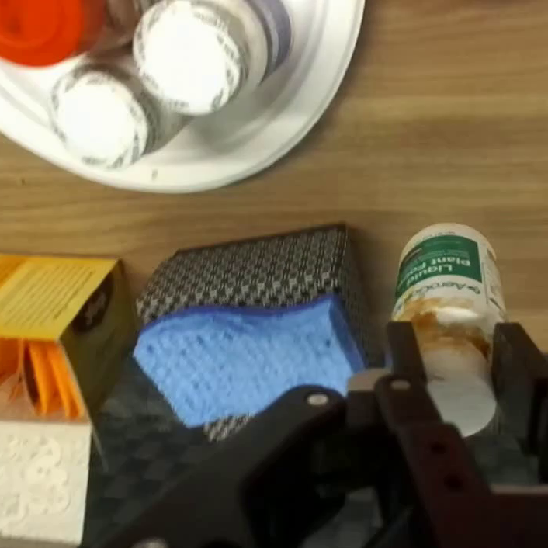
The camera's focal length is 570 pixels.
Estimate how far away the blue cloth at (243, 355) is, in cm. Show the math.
Real size: about 11.1 cm
Edges: (148, 376), (350, 333)
Apparent size = sqrt((350 - 148)^2 + (376 - 333)^2) = 207 px
Depth = focal length * real size / apparent size = 570 * 11.1 / 207 = 30.6 cm
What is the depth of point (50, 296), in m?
0.325
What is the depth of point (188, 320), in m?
0.289
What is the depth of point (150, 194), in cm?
33.4
